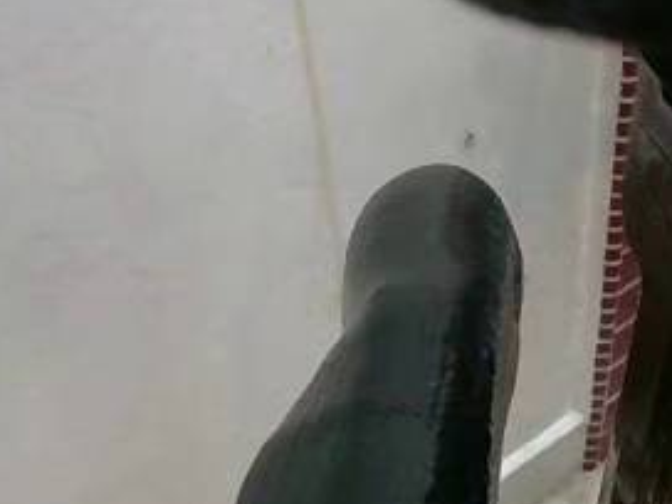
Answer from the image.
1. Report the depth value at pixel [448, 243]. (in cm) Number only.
8.5
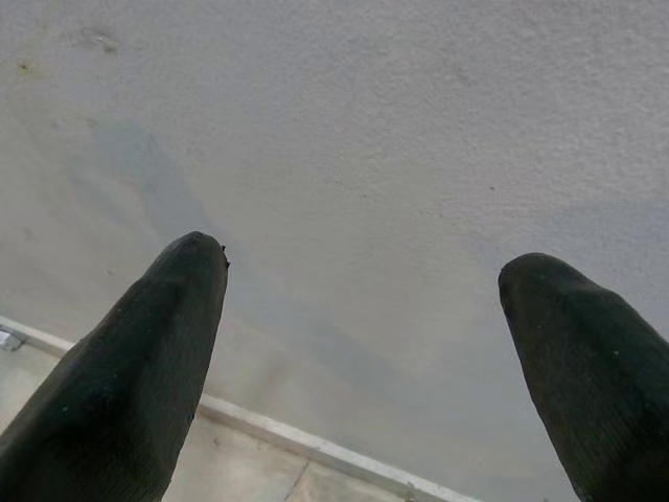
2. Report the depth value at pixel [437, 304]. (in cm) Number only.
28.1
